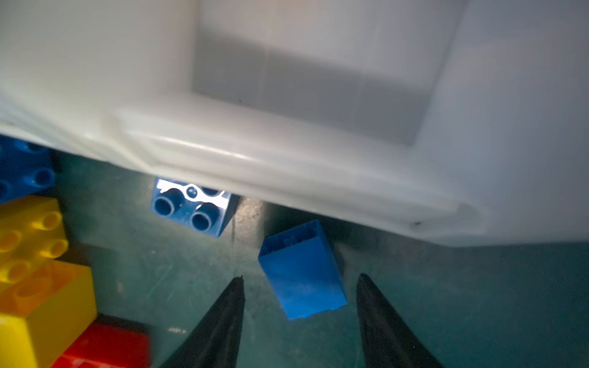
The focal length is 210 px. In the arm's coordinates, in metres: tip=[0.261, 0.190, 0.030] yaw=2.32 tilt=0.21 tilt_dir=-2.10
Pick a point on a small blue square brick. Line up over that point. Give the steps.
Small blue square brick: at (295, 258)
Where the gripper would land: (294, 276)
Offset right in the image ≈ 0.001 m
Offset up in the image ≈ 0.009 m
Image right, in the arm's axes = (cos(yaw), sin(yaw)) = (cos(2.32), sin(2.32)) = (-0.681, 0.732)
Image up, in the arm's axes = (-sin(yaw), cos(yaw)) = (-0.732, -0.681)
Move = offset right × image right + offset up × image up = 0.001 × (-0.681, 0.732) + 0.009 × (-0.732, -0.681) = (-0.007, -0.005) m
Target = tip + move = (0.261, 0.190) + (-0.007, -0.005) = (0.254, 0.185) m
Length of the move = √((-0.007)² + (-0.005)²) = 0.009 m
Lined up before the move (within 0.02 m)? 0.009 < 0.02, so yes
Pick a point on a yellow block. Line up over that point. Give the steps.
Yellow block: at (58, 315)
Where the gripper would land: (294, 276)
Offset right in the image ≈ -0.125 m
Offset up in the image ≈ -0.024 m
Image right, in the arm's axes = (cos(yaw), sin(yaw)) = (cos(2.32), sin(2.32)) = (-0.681, 0.732)
Image up, in the arm's axes = (-sin(yaw), cos(yaw)) = (-0.732, -0.681)
Move = offset right × image right + offset up × image up = -0.125 × (-0.681, 0.732) + (-0.024) × (-0.732, -0.681) = (0.103, -0.075) m
Target = tip + move = (0.261, 0.190) + (0.103, -0.075) = (0.364, 0.115) m
Length of the move = √(0.103² + (-0.075)²) = 0.127 m
Lined up before the move (within 0.02 m)? 0.127 ≥ 0.02, so no
